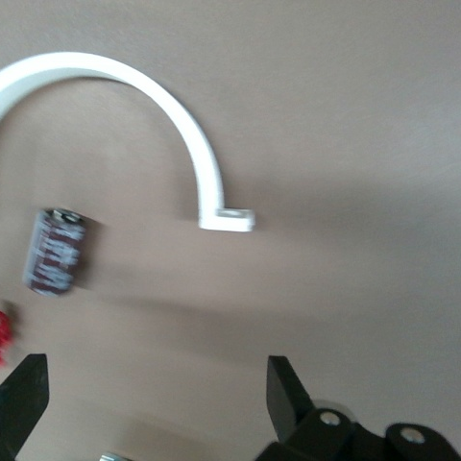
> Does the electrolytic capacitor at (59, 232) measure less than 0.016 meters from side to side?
no
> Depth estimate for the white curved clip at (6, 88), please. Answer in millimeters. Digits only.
202
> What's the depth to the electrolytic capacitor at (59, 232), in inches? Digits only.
8.2
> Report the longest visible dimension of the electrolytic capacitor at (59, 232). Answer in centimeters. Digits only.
5.1
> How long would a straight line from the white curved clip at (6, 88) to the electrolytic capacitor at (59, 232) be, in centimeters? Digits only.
8.3
